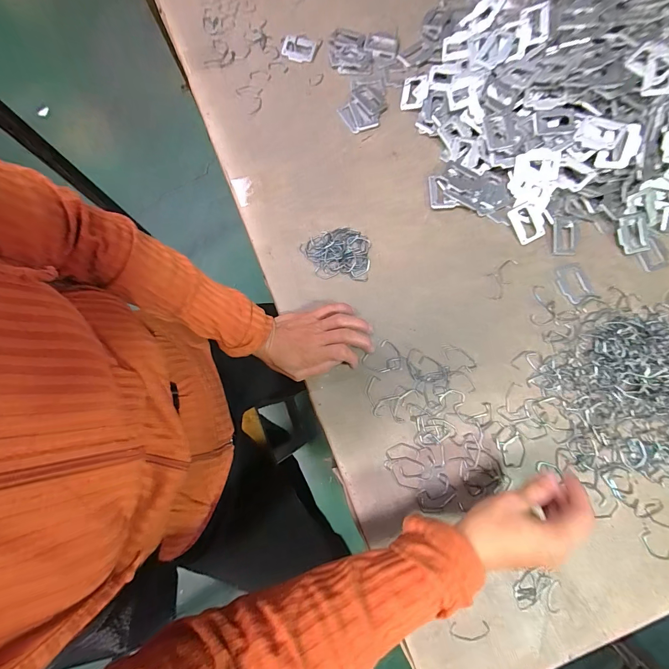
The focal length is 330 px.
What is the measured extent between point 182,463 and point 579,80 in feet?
2.142

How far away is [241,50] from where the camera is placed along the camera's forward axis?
0.521 m

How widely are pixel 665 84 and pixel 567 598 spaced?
0.632 metres

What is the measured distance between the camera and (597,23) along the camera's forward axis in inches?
18.27

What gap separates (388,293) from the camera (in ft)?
1.423

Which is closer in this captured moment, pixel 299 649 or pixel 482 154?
pixel 299 649

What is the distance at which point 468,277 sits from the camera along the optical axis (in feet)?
1.441

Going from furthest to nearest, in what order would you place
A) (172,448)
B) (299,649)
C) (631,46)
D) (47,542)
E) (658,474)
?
1. (631,46)
2. (658,474)
3. (172,448)
4. (299,649)
5. (47,542)

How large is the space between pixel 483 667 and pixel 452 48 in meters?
0.800

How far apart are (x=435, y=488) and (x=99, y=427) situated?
1.137 ft

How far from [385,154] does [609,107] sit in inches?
11.58

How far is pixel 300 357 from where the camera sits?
15.18 inches

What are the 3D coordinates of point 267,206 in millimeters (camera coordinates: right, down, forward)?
(-94, -180, 466)

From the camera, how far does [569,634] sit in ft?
1.165

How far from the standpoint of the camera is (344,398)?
41.2cm

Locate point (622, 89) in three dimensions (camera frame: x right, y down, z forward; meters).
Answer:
(0.373, -0.318, 0.429)

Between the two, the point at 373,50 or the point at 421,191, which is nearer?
the point at 421,191

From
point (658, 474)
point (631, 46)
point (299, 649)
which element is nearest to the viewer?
point (299, 649)

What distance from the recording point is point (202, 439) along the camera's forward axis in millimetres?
356

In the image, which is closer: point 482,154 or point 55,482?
point 55,482

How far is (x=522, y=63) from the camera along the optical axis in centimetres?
46.0

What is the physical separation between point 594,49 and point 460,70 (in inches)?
6.60

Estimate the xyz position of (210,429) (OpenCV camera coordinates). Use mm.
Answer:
(-138, 105, 368)
